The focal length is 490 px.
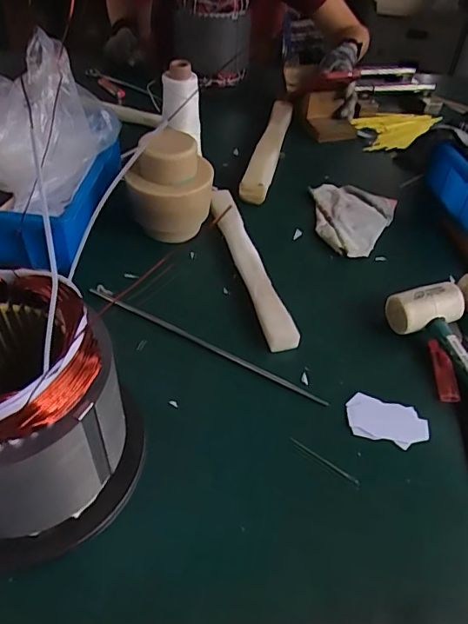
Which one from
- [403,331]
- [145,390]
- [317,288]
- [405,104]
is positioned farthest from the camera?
[405,104]

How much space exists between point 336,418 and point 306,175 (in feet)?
1.479

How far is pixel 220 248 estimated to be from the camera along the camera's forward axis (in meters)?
0.656

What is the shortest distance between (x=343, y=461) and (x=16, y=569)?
0.935 feet

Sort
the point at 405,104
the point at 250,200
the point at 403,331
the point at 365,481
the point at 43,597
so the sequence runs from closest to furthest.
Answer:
the point at 43,597 → the point at 365,481 → the point at 403,331 → the point at 250,200 → the point at 405,104

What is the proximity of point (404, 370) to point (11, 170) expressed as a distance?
522 mm

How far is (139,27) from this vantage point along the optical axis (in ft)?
4.205

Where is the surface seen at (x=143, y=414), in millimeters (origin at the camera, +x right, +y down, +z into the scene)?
(-88, 100, 481)

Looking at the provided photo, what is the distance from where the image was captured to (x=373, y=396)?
1.663ft

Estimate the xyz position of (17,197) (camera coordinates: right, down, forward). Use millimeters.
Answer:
(-271, -144, 616)

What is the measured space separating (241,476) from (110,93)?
2.898 ft

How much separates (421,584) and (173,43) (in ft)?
3.289

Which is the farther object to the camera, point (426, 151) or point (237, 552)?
point (426, 151)

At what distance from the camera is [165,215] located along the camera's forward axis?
2.062 ft

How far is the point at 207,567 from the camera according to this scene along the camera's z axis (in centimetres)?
38.8

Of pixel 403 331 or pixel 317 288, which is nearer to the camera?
pixel 403 331

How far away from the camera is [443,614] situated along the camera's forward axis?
0.378 meters

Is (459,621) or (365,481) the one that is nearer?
(459,621)

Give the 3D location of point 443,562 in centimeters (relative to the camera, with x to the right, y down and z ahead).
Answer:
(17.3, 20.8, 40.6)

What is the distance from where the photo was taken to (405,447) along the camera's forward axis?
1.542 feet

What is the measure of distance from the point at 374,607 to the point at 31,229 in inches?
20.08

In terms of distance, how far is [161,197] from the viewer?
60.7 cm

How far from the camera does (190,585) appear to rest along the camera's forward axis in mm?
379
